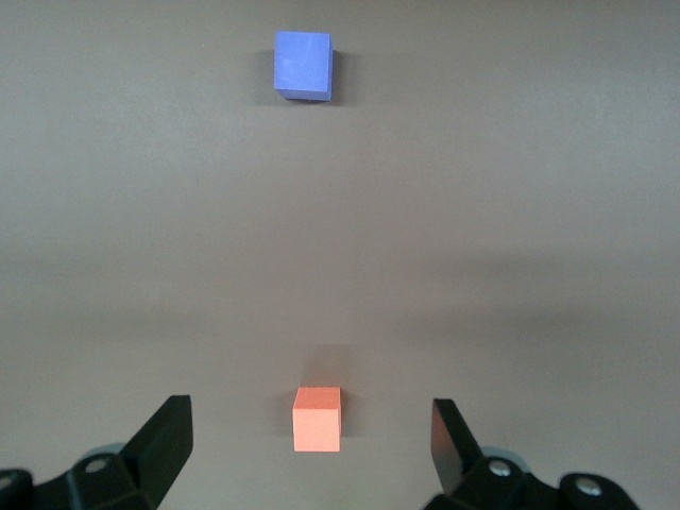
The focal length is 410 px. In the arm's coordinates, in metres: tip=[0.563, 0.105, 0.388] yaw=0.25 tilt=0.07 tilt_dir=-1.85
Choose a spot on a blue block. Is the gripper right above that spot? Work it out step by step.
Blue block: at (303, 53)
Where the gripper would land: (342, 249)
Gap right in the picture ≈ -0.039 m
Gap up in the picture ≈ 0.226 m
Picture right, in the arm's axes = (cos(yaw), sin(yaw)) = (cos(0.25), sin(0.25)) = (0.969, 0.247)
Picture up, in the arm's axes = (-sin(yaw), cos(yaw)) = (-0.247, 0.969)
Move = gap right * picture right + gap up * picture up = -0.039 * (0.969, 0.247) + 0.226 * (-0.247, 0.969) = (-0.094, 0.209) m
Target = tip + move = (0.563, 0.105) + (-0.094, 0.209) = (0.469, 0.314) m
Distance to move = sqrt((-0.094)^2 + 0.209^2) = 0.229 m
Lined up (within 0.02 m)? 0.229 >= 0.02, so no
